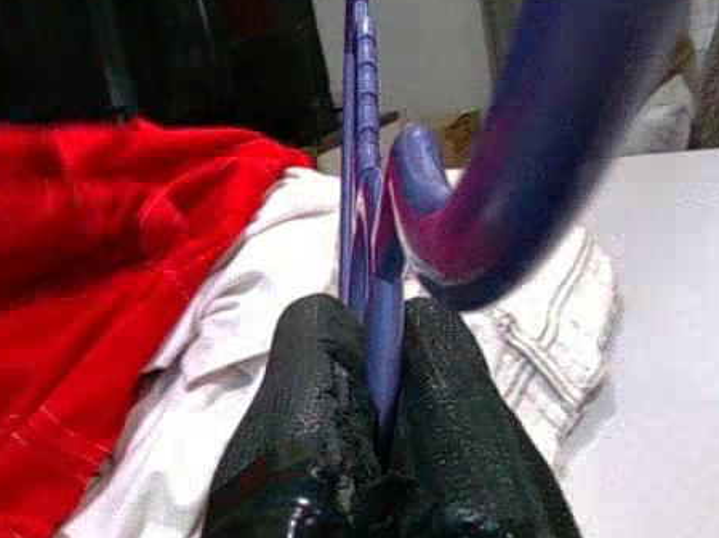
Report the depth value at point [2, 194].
30.5cm.
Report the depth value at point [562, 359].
32.1cm.
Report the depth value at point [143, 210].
33.7cm.
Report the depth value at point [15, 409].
28.6cm.
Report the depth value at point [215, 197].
34.1cm.
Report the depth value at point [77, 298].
32.4cm.
